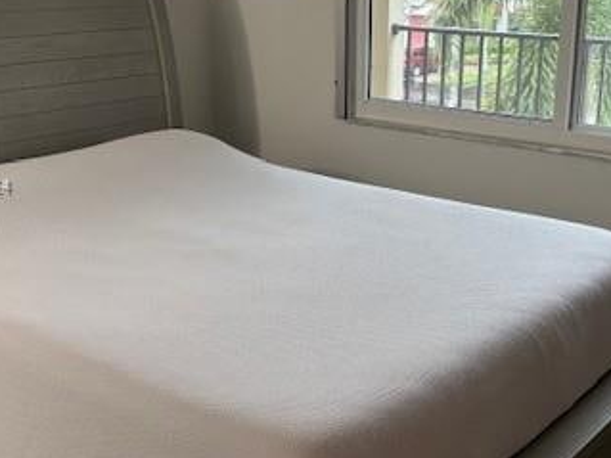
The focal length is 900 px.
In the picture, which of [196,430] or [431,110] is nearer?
[196,430]

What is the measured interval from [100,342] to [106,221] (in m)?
0.81

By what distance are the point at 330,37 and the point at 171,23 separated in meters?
0.70

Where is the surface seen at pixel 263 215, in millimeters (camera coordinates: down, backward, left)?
(-40, -2624, 120)

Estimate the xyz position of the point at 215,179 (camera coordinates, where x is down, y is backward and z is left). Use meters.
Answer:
(-0.16, -2.95, 0.29)

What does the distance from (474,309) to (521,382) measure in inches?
7.6

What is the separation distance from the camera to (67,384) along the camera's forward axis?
170cm

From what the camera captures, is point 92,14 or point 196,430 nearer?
point 196,430

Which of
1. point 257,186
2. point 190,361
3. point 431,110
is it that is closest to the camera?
point 190,361

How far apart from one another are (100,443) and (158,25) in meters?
2.18

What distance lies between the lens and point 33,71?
10.1 feet

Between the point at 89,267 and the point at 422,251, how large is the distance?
82 centimetres

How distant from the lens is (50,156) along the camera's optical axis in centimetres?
297

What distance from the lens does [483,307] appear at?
1.93m

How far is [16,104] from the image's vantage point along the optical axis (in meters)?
3.05

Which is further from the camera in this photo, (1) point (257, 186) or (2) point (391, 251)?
(1) point (257, 186)

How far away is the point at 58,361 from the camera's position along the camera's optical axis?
68.7 inches

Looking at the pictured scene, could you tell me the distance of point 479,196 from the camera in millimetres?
3321

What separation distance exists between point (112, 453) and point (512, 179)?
80.1 inches

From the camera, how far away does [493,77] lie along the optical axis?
3422 millimetres

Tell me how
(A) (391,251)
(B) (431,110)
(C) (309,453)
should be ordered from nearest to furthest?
1. (C) (309,453)
2. (A) (391,251)
3. (B) (431,110)

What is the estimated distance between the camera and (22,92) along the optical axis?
3061mm

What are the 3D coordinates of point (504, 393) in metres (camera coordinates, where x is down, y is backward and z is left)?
(0.32, -1.76, -0.39)
